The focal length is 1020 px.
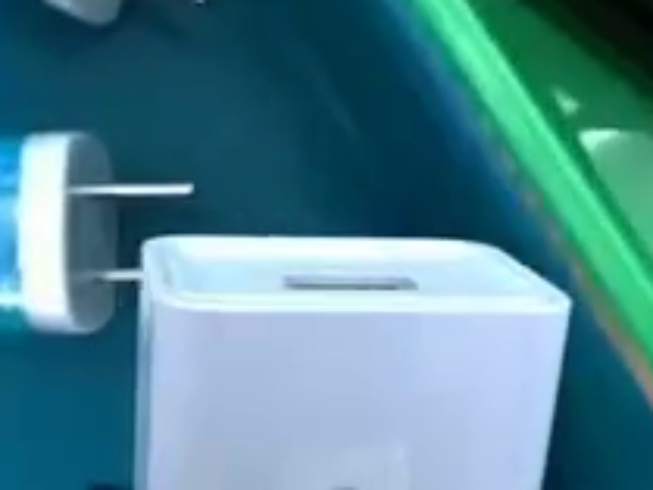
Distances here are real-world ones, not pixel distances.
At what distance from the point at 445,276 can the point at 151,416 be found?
1.17 inches

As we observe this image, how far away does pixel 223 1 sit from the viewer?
0.170m

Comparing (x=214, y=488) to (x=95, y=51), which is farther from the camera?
(x=95, y=51)

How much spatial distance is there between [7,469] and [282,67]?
84 millimetres

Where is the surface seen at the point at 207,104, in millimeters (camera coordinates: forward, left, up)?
(171, 20, 23)

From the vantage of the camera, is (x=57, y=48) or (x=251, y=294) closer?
(x=251, y=294)

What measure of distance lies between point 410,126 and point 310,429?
0.068 meters

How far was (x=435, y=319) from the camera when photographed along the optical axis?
85 millimetres

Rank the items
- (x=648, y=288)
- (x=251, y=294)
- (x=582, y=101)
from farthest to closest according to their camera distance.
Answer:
(x=582, y=101) → (x=648, y=288) → (x=251, y=294)

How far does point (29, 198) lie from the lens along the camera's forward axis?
0.484 ft

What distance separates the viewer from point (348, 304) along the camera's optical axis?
0.084 meters

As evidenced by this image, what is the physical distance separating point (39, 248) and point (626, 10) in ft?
0.302

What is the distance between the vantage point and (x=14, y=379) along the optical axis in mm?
174

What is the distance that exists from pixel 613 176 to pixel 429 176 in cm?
3.3

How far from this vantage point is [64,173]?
0.148m

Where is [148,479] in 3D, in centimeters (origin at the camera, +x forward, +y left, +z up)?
(8.5, 1.5, -2.0)

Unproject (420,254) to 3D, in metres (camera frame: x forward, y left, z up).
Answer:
(0.102, -0.009, -0.001)

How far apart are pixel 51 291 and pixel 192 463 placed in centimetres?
7.1

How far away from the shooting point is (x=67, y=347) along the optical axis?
6.81 inches

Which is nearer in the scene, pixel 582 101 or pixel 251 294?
pixel 251 294

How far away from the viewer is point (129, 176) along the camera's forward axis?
172 mm

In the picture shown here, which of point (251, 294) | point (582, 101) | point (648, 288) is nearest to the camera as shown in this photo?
point (251, 294)

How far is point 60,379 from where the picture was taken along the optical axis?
0.568ft
